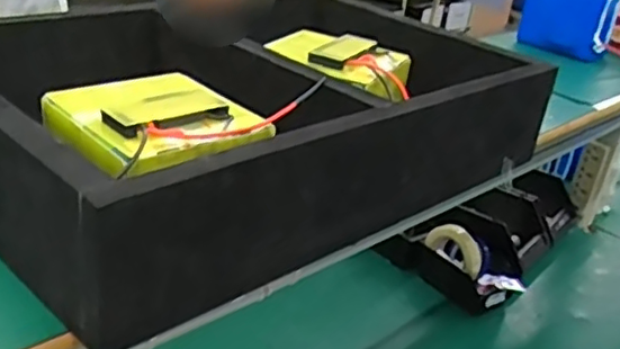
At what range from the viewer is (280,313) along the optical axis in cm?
124.4

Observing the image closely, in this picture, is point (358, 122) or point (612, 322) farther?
point (612, 322)

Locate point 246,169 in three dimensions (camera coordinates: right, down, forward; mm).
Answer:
(-42, -3, 459)

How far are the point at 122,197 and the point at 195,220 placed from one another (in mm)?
63

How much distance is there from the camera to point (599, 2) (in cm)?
126.7

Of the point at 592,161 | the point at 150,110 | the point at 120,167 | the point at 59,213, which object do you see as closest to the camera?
the point at 59,213

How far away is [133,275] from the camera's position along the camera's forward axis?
0.421m

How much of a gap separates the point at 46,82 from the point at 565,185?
4.360 feet

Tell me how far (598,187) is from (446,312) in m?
0.591

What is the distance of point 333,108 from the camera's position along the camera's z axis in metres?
0.618

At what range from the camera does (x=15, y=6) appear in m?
1.225

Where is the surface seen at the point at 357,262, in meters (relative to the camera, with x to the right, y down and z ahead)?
(0.098, 0.183, 1.430)

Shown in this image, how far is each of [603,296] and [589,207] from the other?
0.970 ft

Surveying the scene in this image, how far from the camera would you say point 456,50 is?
2.788 ft

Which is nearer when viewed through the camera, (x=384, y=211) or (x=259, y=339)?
(x=384, y=211)

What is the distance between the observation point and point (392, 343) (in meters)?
1.256

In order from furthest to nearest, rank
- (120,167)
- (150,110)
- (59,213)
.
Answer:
1. (150,110)
2. (120,167)
3. (59,213)

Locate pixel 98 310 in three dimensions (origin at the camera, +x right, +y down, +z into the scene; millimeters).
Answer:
(-128, 82, 416)

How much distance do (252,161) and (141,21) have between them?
1.234 feet

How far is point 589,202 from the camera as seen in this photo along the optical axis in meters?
1.676

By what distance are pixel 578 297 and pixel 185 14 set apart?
1389mm

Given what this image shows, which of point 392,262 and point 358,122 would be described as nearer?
point 358,122

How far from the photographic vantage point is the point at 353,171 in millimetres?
554
